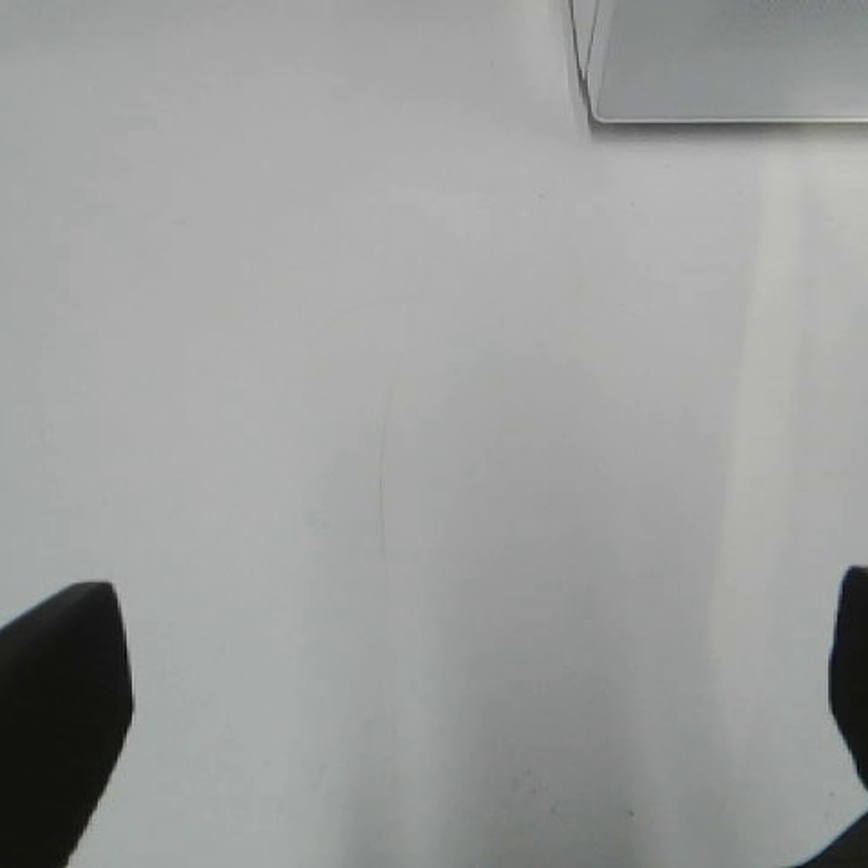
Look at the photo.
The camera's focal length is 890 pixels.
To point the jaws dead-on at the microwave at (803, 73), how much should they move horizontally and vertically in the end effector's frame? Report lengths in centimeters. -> 16.8 centimeters right; 6.3 centimeters up
